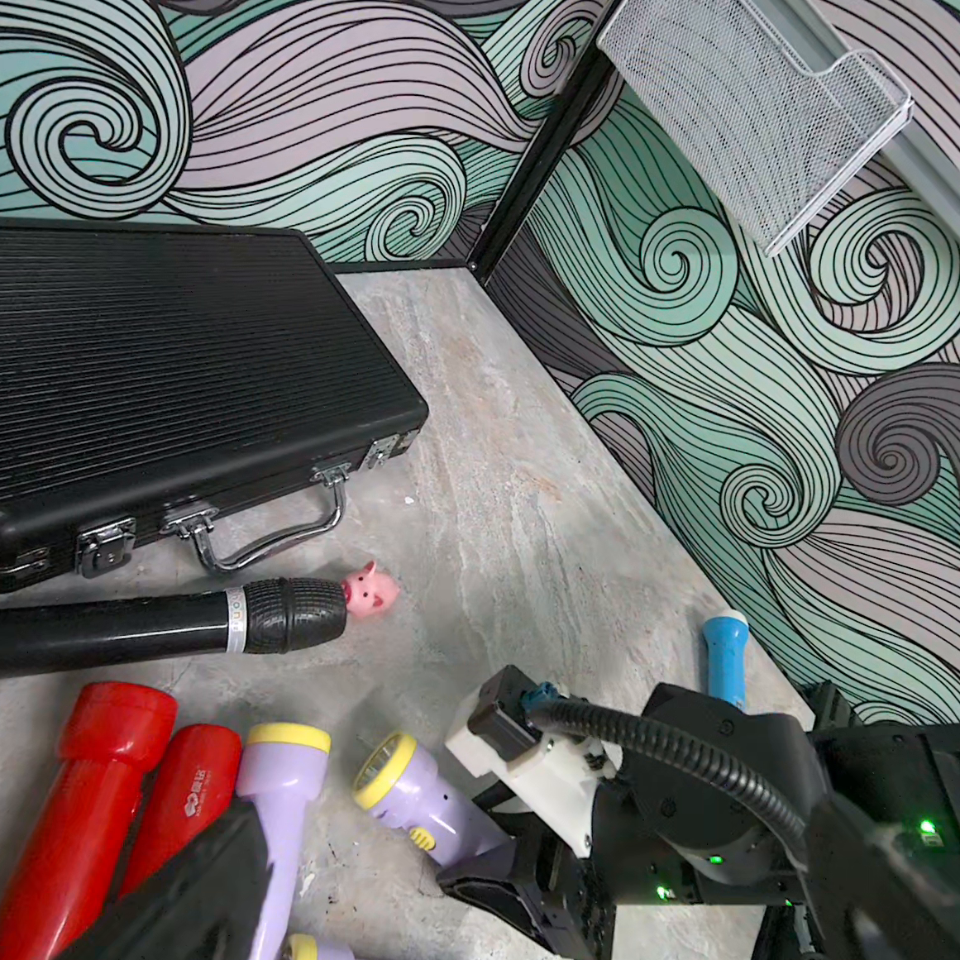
1. My fingers vs the lilac flashlight at [404, 794]: how far apart, left to right?
left by 7.2 cm
2. Quick one: lateral offset from the jaws to the red flashlight at [123, 718]?
left by 20.1 cm
